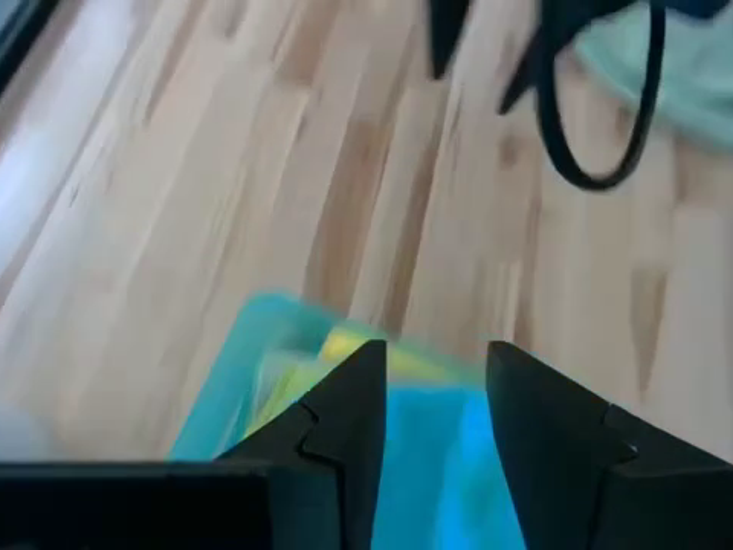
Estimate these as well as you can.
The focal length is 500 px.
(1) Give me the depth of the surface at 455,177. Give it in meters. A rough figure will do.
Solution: It's roughly 0.45 meters from the lens.
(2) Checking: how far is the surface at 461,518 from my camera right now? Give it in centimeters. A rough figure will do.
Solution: About 29 centimeters.
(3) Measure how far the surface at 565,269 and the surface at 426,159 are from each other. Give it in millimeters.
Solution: 158 millimeters
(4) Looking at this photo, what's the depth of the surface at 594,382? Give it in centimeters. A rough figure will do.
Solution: Roughly 38 centimeters.
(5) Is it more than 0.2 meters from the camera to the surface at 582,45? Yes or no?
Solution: yes
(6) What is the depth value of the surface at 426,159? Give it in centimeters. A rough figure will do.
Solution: It's roughly 45 centimeters from the lens.
